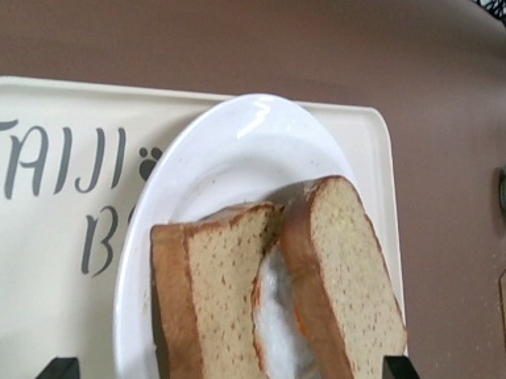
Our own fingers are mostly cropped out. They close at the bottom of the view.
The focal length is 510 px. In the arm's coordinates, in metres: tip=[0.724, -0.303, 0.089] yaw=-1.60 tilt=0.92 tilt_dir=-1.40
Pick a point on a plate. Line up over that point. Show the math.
Plate: pixel (256, 142)
Where the gripper would land: (120, 340)
Error right in the image ≈ 0.105 m
Error up in the image ≈ 0.090 m
Image right, in the arm's axes = (cos(yaw), sin(yaw)) = (cos(-1.60), sin(-1.60)) = (-0.029, -1.000)
Image up, in the arm's axes = (-sin(yaw), cos(yaw)) = (1.000, -0.029)
Move = error right × image right + error up × image up = 0.105 × (-0.029, -1.000) + 0.090 × (1.000, -0.029) = (0.087, -0.108) m
Goal = tip + move = (0.724, -0.303) + (0.087, -0.108) = (0.811, -0.411) m
Length of the move = √(0.087² + (-0.108)²) = 0.139 m
Lined up before moving (within 0.02 m)? 0.139 ≥ 0.02, so no
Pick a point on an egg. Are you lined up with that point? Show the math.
Egg: pixel (285, 353)
Where the gripper would land: (120, 340)
Error right in the image ≈ 0.112 m
Error up in the image ≈ -0.030 m
Image right, in the arm's axes = (cos(yaw), sin(yaw)) = (cos(-1.60), sin(-1.60)) = (-0.029, -1.000)
Image up, in the arm's axes = (-sin(yaw), cos(yaw)) = (1.000, -0.029)
Move = error right × image right + error up × image up = 0.112 × (-0.029, -1.000) + (-0.030) × (1.000, -0.029) = (-0.033, -0.111) m
Goal = tip + move = (0.724, -0.303) + (-0.033, -0.111) = (0.691, -0.414) m
Length of the move = √((-0.033)² + (-0.111)²) = 0.116 m
Lined up (within 0.02 m)? 0.116 ≥ 0.02, so no
